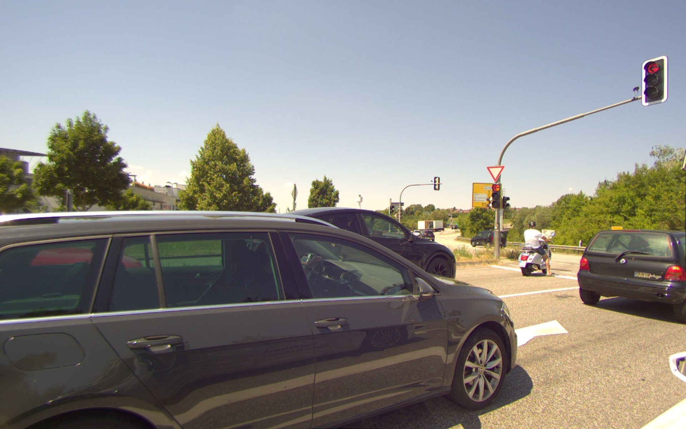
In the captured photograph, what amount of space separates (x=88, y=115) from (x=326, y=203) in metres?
28.5

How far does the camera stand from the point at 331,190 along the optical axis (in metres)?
48.6

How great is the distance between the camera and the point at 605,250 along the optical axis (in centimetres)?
628

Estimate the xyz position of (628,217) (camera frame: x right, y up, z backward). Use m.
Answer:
(30.99, -0.07, -38.57)

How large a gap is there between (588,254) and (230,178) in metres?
24.4

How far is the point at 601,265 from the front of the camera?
6.29 m

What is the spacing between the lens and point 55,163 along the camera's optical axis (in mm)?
22170

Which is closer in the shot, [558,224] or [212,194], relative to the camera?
[212,194]

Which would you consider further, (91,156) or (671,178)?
(671,178)

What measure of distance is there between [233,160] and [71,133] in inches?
385

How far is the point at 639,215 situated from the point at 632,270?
40.6 metres

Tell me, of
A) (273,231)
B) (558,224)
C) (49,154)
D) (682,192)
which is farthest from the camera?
(558,224)

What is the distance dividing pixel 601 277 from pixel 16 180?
121 ft

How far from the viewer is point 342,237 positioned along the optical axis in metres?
2.33

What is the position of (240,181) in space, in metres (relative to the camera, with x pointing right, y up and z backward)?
(-7.98, 2.63, -26.60)

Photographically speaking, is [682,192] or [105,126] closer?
[105,126]

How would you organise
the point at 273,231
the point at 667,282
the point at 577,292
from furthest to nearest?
the point at 577,292 > the point at 667,282 > the point at 273,231

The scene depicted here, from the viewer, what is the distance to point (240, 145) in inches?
1085

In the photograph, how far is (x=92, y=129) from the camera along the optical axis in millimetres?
23063

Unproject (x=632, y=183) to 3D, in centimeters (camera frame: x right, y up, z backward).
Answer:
(3387, 384, -4153)

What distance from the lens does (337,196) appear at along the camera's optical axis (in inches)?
1940

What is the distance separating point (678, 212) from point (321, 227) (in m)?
39.8

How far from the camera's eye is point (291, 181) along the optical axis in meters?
17.8
